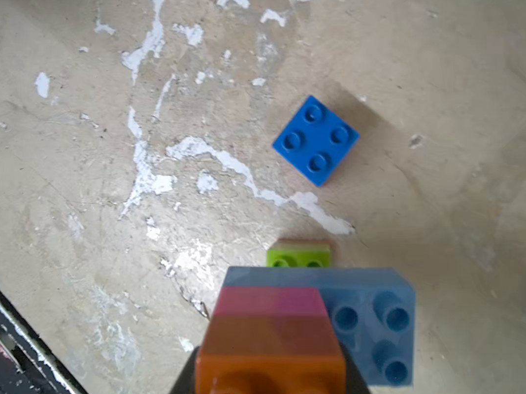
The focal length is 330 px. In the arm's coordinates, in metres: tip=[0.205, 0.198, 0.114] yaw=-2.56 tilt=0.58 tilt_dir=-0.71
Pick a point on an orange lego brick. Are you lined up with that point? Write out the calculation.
Orange lego brick: pixel (271, 361)
Spot straight below the gripper: (265, 364)
Error right in the picture ≈ 0.006 m
Error up in the picture ≈ 0.011 m
Picture right, in the arm's axes = (cos(yaw), sin(yaw)) = (cos(-2.56), sin(-2.56)) = (-0.836, -0.549)
Picture up, in the arm's axes = (-sin(yaw), cos(yaw)) = (0.549, -0.836)
Move = error right × picture right + error up × picture up = 0.006 × (-0.836, -0.549) + 0.011 × (0.549, -0.836) = (0.001, -0.012) m
Target = tip + move = (0.205, 0.198) + (0.001, -0.012) = (0.206, 0.186) m
Length of the move = √(0.001² + (-0.012)²) = 0.012 m
Lined up (within 0.02 m)? 0.012 < 0.02, so yes
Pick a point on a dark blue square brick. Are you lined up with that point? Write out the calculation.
Dark blue square brick: pixel (316, 137)
Spot straight below the gripper: (265, 364)
Error right in the picture ≈ 0.014 m
Error up in the picture ≈ 0.074 m
Picture right, in the arm's axes = (cos(yaw), sin(yaw)) = (cos(-2.56), sin(-2.56)) = (-0.836, -0.549)
Picture up, in the arm's axes = (-sin(yaw), cos(yaw)) = (0.549, -0.836)
Move = error right × picture right + error up × picture up = 0.014 × (-0.836, -0.549) + 0.074 × (0.549, -0.836) = (0.029, -0.070) m
Target = tip + move = (0.205, 0.198) + (0.029, -0.070) = (0.234, 0.128) m
Length of the move = √(0.029² + (-0.070)²) = 0.076 m
Lined up (within 0.02 m)? 0.076 ≥ 0.02, so no
